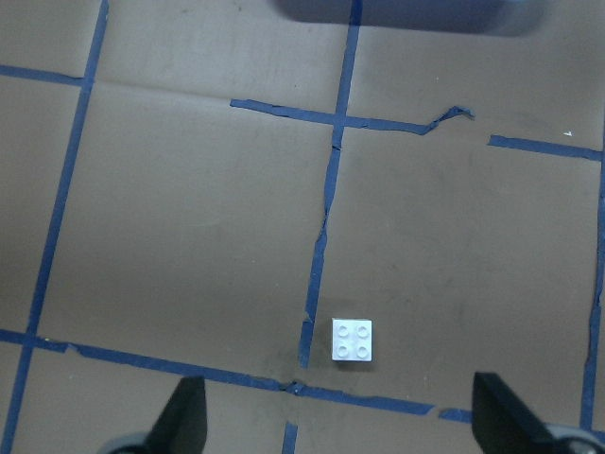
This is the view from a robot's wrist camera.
Depth estimate for the spot at pixel (217, 60), please. Reply in plain English.
Approximately 40.8 centimeters.
At what distance from the camera does the spot at pixel (442, 291) appear? Reply in plain English.
It's about 37.7 centimeters away.
How much distance separates the camera from the spot at pixel (58, 55)? Reply in plain English.
41.4 centimeters, roughly.
camera to the spot at pixel (52, 325) distance pls
Reply in plain English.
I'd say 38.5 centimeters.
How far is the spot at pixel (217, 60) away from the spot at pixel (52, 325)? Reply in plain English.
Just about 28.2 centimeters.
